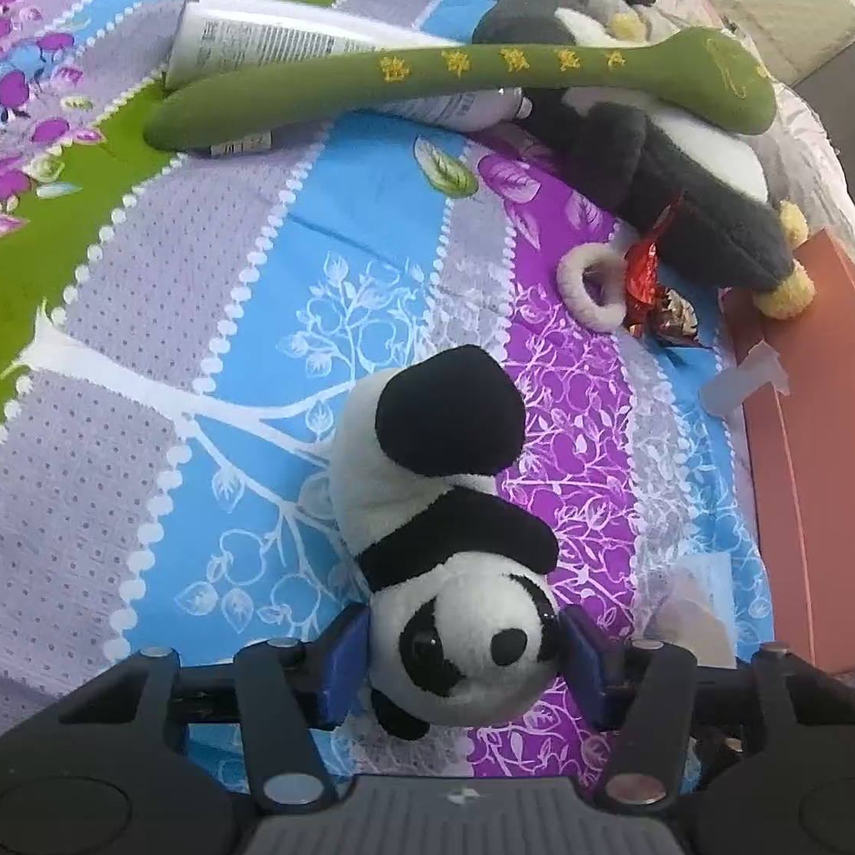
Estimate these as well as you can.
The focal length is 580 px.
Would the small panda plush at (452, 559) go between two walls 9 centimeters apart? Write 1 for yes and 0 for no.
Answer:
1
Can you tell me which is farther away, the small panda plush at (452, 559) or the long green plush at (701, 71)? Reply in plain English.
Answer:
Checking the small panda plush at (452, 559) against the long green plush at (701, 71), the farther from the camera turns out to be the long green plush.
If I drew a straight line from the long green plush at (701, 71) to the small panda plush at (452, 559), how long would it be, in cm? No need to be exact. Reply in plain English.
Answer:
Straight-line distance, the long green plush at (701, 71) to the small panda plush at (452, 559): 39 centimeters.
